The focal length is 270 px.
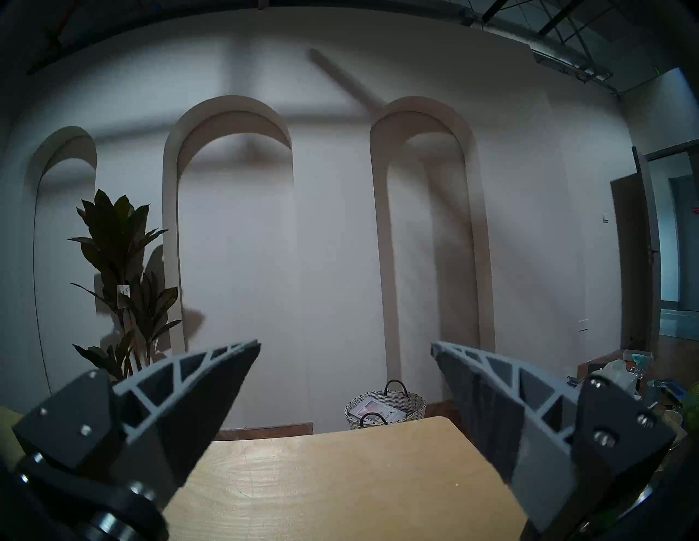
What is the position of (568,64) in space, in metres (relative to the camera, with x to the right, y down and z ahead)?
(2.624, -2.425, 2.332)

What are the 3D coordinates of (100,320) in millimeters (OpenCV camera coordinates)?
(-1529, 318, 1425)

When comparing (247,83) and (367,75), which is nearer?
(247,83)

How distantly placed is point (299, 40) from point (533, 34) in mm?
2755

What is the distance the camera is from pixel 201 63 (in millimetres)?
1532

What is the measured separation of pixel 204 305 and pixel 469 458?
176.6 centimetres

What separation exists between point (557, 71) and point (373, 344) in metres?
3.551

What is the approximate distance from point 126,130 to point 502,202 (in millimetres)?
2617

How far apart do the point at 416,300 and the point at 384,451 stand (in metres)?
1.603

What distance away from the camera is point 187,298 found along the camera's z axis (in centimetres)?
169.5

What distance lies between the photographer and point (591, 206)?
7.399 feet

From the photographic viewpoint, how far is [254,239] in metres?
1.760

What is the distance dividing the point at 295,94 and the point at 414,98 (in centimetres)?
83.8

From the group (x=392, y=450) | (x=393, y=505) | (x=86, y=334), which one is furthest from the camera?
(x=86, y=334)

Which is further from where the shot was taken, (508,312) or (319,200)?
(508,312)

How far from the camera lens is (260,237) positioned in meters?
1.766

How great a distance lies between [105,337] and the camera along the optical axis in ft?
4.687

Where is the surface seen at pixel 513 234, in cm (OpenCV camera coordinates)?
(122.0, -25.3, 183.2)

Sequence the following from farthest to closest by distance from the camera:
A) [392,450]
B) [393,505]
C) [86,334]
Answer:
[86,334]
[392,450]
[393,505]

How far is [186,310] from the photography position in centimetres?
169.2

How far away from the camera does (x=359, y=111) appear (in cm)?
169.2

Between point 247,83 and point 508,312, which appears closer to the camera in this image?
point 247,83

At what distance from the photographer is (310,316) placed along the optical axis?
5.316 feet
